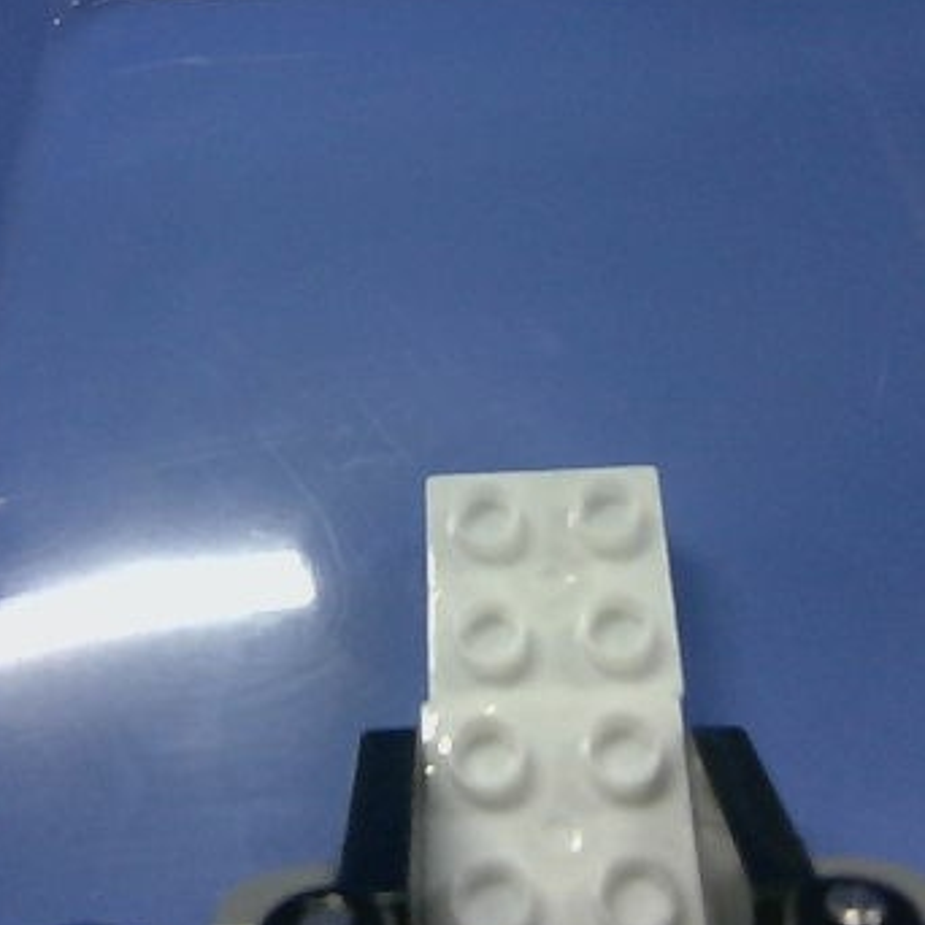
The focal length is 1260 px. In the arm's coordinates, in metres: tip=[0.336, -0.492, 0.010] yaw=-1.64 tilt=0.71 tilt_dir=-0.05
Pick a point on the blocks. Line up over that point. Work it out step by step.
Blocks: at (561, 653)
Going straight down, the gripper lands at: (552, 807)
Error right in the image ≈ 0.002 m
Error up in the image ≈ 0.016 m
Image right, in the arm's axes = (cos(yaw), sin(yaw)) = (cos(-1.64), sin(-1.64)) = (-0.069, -0.998)
Image up, in the arm's axes = (-sin(yaw), cos(yaw)) = (0.998, -0.069)
Move = error right · image right + error up · image up = 0.002 · (-0.069, -0.998) + 0.016 · (0.998, -0.069) = (0.016, -0.003) m
Goal = tip + move = (0.336, -0.492) + (0.016, -0.003) = (0.352, -0.495) m
Length of the move = √(0.016² + (-0.003)²) = 0.016 m
Lined up before the move (within 0.02 m)? 0.016 < 0.02, so yes
